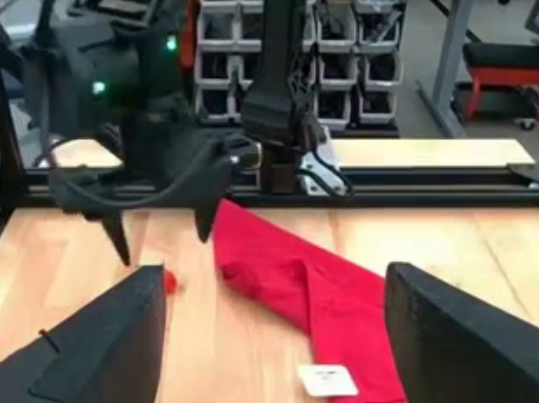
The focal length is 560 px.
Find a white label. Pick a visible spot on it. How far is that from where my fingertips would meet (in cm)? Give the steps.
Where the fingertips would meet: pixel (273, 287), depth ≈ 10.9 cm
White label: pixel (327, 379), depth ≈ 50.9 cm
Forward = object depth - fingertip depth = 50.9 - 10.9 = 40.0 cm
Right of the fingertips ≈ 8.8 cm
Down from the fingertips ≈ 15.2 cm
Straight-line distance = √(forward² + right² + down²) = √(40.0² + 8.8² + 15.2²) = 43.7 cm
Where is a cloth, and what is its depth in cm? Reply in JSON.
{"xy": [318, 290], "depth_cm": 58.8}
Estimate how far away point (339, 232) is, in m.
0.70
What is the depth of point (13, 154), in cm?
72.0
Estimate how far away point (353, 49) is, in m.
2.25
